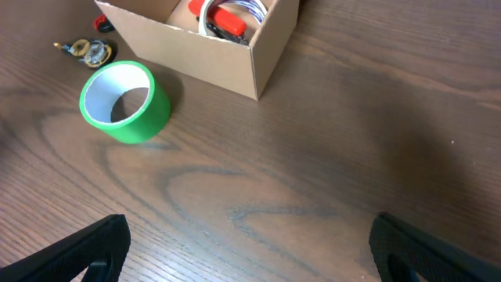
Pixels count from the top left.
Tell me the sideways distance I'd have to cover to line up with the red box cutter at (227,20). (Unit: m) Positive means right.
-0.028
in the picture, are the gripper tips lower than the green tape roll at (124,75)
yes
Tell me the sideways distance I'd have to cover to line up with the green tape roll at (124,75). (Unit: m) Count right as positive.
-0.157
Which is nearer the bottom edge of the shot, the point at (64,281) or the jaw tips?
the point at (64,281)
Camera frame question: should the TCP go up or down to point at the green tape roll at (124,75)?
up
